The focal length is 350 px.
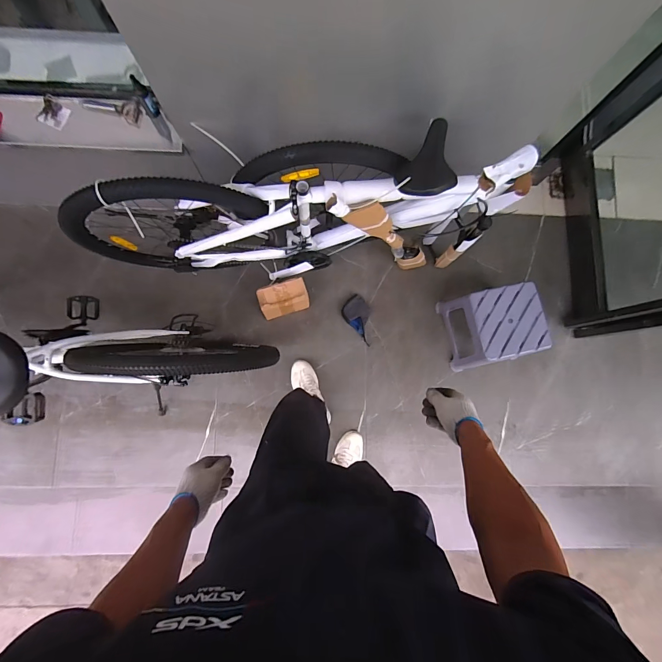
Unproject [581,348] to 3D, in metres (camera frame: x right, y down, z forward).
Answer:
(1.056, 0.075, 1.483)

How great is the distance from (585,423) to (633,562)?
0.746m

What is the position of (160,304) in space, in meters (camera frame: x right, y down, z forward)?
(-0.676, -0.106, 1.396)

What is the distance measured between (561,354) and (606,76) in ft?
3.354

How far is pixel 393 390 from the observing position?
4.693 feet

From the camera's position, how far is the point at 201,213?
3.670ft

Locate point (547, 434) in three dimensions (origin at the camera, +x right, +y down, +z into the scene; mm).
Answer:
(892, 425, 1448)

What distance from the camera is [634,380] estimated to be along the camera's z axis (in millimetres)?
1471

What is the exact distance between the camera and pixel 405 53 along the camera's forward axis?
992mm

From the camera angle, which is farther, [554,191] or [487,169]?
[554,191]

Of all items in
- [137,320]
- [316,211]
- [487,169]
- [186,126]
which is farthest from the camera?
[137,320]

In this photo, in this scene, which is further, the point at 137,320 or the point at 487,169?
the point at 137,320

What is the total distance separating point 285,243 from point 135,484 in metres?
1.077

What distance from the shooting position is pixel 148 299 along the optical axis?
1370 mm

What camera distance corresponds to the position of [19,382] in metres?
0.658

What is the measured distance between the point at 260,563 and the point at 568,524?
1.781m

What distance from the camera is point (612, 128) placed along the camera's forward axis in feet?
4.182

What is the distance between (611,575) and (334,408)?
1.545 m

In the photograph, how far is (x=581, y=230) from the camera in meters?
1.480

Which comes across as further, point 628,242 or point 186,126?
point 628,242

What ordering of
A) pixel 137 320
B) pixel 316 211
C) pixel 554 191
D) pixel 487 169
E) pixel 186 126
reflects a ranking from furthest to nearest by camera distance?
pixel 554 191 > pixel 137 320 > pixel 316 211 > pixel 186 126 > pixel 487 169

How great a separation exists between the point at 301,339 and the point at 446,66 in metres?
1.011

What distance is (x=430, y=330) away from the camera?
1486 millimetres
